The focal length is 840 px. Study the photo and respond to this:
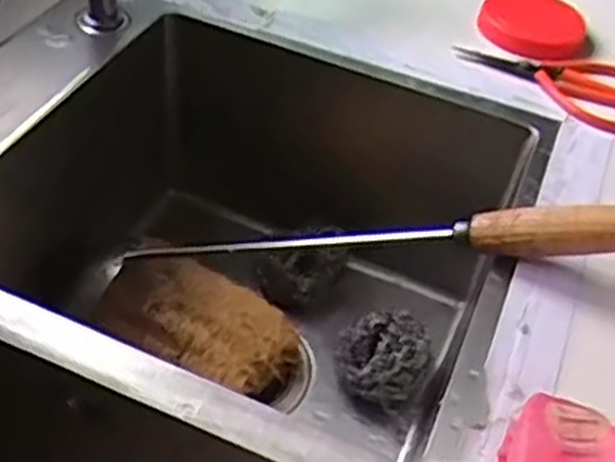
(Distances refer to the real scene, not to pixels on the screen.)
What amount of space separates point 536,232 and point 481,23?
11.57 inches

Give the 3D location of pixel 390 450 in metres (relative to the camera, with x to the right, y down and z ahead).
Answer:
(0.062, 0.165, 0.643)

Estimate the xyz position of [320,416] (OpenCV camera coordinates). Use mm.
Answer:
(10, 141, 649)

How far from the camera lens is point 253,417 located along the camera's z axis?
418mm

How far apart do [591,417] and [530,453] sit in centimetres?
3.3

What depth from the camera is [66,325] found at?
1.450ft

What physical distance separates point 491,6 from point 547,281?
1.018 ft

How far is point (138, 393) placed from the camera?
0.430m

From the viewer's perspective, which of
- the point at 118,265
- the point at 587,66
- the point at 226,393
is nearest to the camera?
the point at 226,393

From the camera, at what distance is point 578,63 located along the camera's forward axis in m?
0.674

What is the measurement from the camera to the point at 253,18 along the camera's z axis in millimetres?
683

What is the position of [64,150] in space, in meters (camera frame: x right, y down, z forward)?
(-0.220, -0.073, 0.759)

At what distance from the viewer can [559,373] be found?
460 mm

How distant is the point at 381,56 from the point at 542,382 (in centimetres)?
30.3

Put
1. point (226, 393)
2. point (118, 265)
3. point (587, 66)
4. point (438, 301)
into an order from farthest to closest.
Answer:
1. point (438, 301)
2. point (587, 66)
3. point (118, 265)
4. point (226, 393)

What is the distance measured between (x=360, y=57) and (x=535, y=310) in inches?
10.28

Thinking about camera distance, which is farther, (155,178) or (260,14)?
(155,178)

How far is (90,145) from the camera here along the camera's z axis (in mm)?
760

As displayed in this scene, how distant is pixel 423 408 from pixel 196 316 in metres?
0.189

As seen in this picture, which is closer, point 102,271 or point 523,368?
point 523,368

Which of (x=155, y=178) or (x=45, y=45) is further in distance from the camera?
(x=155, y=178)

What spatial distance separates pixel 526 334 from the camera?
474 millimetres

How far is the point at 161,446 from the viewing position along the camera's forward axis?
42.9 centimetres
